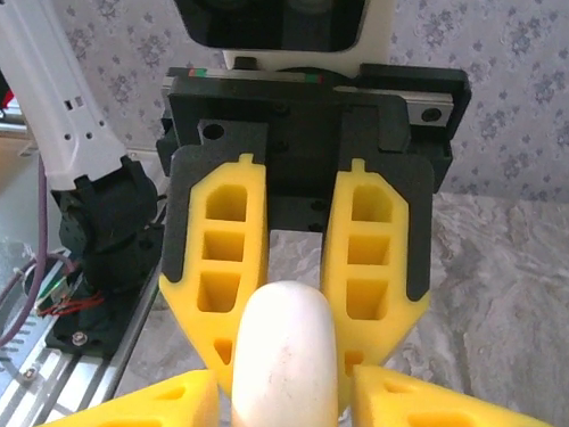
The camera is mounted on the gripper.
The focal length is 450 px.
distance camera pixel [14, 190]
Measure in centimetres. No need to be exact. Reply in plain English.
Somewhere near 63 centimeters.
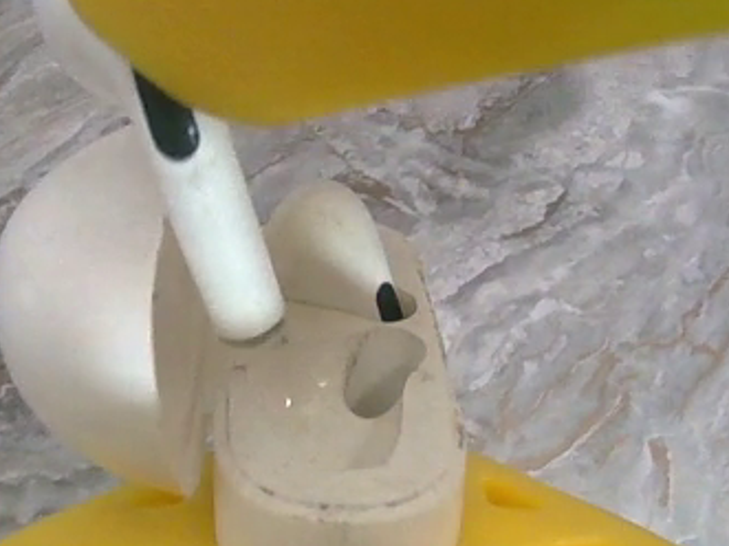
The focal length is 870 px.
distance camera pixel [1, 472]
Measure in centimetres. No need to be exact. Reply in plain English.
Somewhere near 32 centimeters.
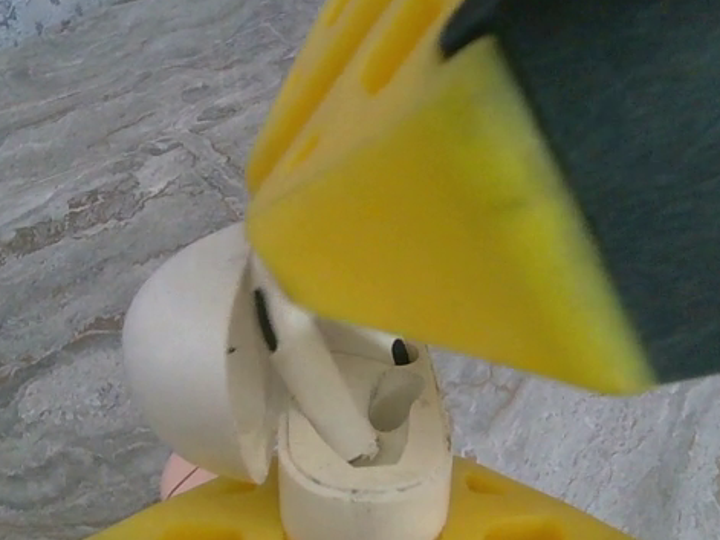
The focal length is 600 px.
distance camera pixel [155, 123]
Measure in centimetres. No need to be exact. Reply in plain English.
Somewhere near 47 centimeters.
